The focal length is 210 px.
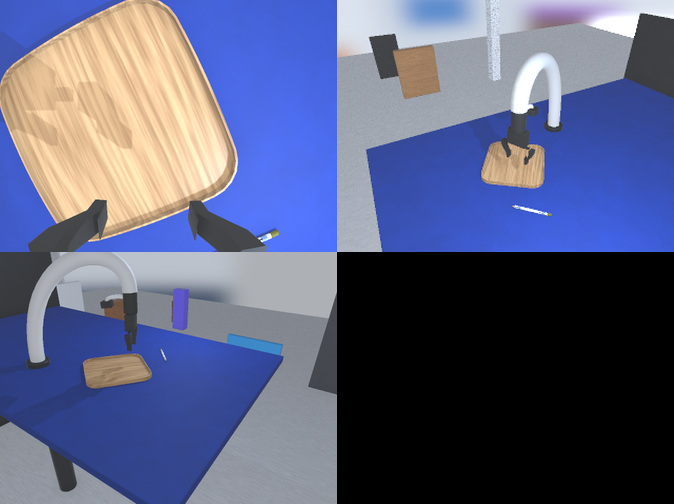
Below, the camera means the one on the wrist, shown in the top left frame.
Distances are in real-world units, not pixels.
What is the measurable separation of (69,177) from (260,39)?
0.945 feet

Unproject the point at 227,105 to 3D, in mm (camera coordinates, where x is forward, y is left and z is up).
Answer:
(239, -67, 24)

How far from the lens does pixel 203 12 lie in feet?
0.743

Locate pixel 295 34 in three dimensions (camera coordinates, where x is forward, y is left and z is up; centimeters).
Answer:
(23.7, -17.3, 12.1)

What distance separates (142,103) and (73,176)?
0.392ft

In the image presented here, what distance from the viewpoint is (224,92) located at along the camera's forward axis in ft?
0.780

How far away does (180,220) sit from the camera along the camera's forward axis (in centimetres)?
25.0

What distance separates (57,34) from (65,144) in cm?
13.5

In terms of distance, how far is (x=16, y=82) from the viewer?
21.5 cm

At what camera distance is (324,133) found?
25.5cm

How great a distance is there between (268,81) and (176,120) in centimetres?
12.4

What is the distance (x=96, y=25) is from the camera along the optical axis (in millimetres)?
216

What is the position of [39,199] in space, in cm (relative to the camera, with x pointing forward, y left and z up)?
(23.5, 16.8, -9.8)

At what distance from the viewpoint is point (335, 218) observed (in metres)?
0.275

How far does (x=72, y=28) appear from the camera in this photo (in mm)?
204

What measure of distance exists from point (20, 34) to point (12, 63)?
0.132ft

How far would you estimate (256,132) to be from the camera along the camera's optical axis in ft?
0.805
